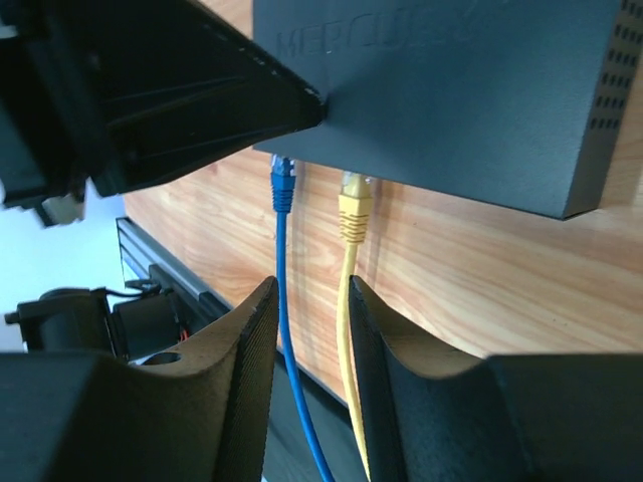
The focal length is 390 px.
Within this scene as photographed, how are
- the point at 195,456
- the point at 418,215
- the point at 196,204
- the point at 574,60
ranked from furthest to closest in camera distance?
the point at 196,204 > the point at 418,215 > the point at 574,60 > the point at 195,456

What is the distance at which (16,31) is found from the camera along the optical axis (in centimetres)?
8.6

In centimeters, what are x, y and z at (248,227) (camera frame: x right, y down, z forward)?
(-5.0, -0.9, 28.6)

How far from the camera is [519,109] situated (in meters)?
0.100

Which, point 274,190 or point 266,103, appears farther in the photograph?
point 274,190

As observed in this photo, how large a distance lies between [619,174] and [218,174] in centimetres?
26.6

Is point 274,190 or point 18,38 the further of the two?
point 274,190

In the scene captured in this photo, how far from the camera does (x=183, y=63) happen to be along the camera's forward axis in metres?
0.122

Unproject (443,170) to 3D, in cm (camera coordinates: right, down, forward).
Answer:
(3.9, -2.1, 12.1)

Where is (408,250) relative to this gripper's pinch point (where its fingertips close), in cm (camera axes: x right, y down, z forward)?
(4.1, -1.5, 2.1)

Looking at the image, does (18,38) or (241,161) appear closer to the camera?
(18,38)

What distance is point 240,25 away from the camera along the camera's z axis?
0.823 feet

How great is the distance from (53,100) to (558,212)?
13.4 cm

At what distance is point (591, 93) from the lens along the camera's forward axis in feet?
0.287

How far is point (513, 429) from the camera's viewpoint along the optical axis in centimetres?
3.1

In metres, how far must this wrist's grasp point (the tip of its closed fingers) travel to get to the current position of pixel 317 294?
0.082

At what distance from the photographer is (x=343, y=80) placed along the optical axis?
0.149 metres

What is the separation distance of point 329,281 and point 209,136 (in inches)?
4.30

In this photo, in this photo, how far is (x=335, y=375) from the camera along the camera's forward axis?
0.229 meters

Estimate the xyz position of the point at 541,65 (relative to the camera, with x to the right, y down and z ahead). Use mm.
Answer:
(55, -43, 94)

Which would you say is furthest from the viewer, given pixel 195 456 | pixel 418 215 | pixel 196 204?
pixel 196 204

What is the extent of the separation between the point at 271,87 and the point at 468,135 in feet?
0.232

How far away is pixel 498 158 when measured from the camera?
0.106 metres

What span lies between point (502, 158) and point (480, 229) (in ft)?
0.135

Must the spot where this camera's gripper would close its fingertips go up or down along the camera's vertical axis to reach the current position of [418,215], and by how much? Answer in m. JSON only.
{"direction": "up", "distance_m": 0.030}

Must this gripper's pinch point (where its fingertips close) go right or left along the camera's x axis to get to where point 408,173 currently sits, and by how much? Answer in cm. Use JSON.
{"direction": "right", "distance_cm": 3.2}

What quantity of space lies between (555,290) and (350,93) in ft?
0.325
